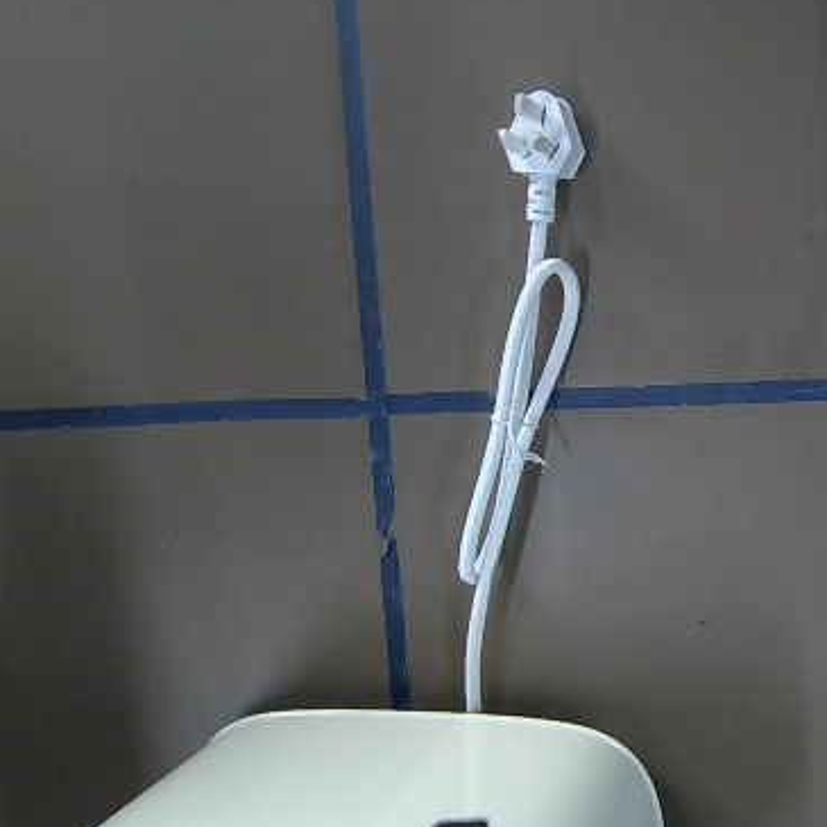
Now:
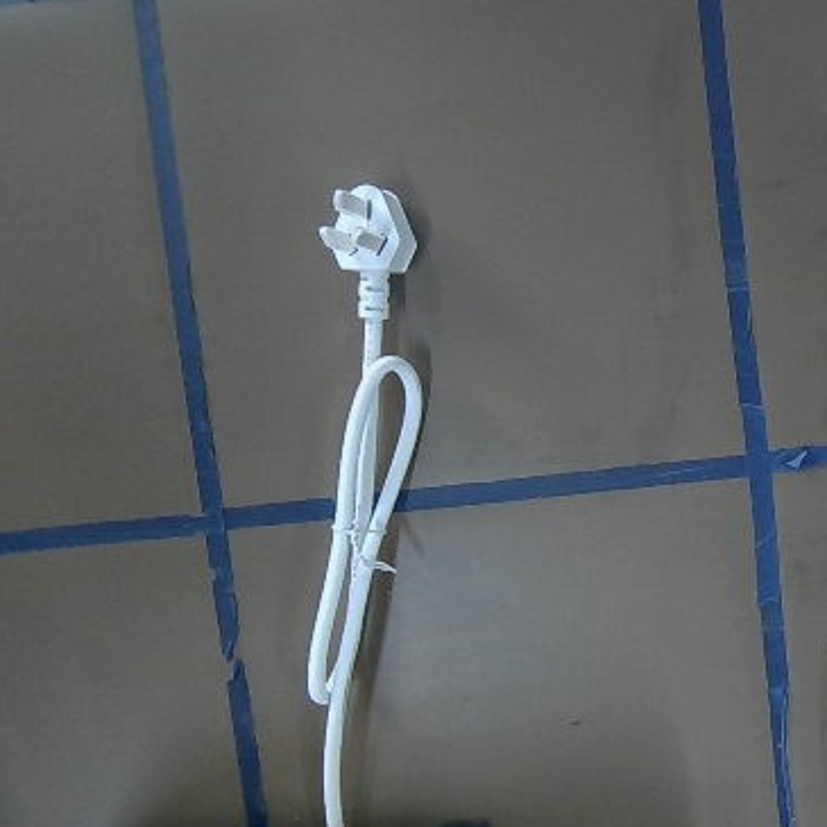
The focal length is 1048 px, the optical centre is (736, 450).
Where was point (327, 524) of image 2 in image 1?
[486, 416]
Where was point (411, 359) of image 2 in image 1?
[572, 262]
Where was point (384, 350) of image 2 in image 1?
[547, 252]
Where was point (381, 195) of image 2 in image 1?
[556, 102]
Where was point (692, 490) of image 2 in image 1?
out of view
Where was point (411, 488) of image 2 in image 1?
[563, 387]
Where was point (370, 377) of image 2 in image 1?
[534, 278]
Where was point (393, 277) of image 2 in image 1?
[560, 182]
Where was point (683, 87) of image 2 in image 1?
out of view
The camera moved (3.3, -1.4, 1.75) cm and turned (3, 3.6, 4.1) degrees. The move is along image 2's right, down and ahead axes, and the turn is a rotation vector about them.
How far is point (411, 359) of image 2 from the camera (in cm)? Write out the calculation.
Match in image 1: (572, 262)
Lens distortion: small
Without the rotation = (572, 262) rotated by (-3, -3.6, -4.1) degrees = (494, 331)
Parallax in x = 494 − 411 = 83 px
Pixels from centre = 494 − 736 = -242 px
Depth = (focal length × move right − pixels from centre × move ahead) / parallax = (1048 × 3.3 − (-242) × 1.75) / 83 = (3458.4 − (-423.5)) / 83 = 3881.9 / 83 = 46.8 cm
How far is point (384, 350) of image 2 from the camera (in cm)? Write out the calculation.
Match in image 1: (547, 252)
Lens distortion: small
Without the rotation = (547, 252) rotated by (-3, -3.6, -4.1) degrees = (468, 322)
Parallax in x = 468 − 384 = 84 px
Pixels from centre = 468 − 736 = -268 px
Depth = (focal length × move right − pixels from centre × move ahead) / parallax = (1048 × 3.3 − (-268) × 1.75) / 84 = (3458.4 − (-469)) / 84 = 3927.4 / 84 = 46.8 cm
